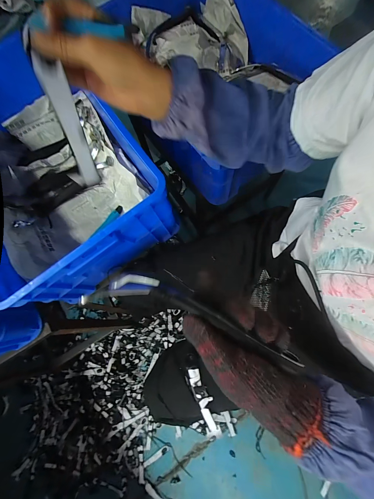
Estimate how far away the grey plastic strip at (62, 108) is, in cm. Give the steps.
Edges: (44, 59), (90, 187)
True span ≈ 14.8 cm
Span in pixels = √((90 - 44)² + (187 - 59)²) = 136 px
Focal length ≈ 230 px
Distance = focal length × true span / span in pixels = 230 × 14.8 / 136 = 25.0 cm
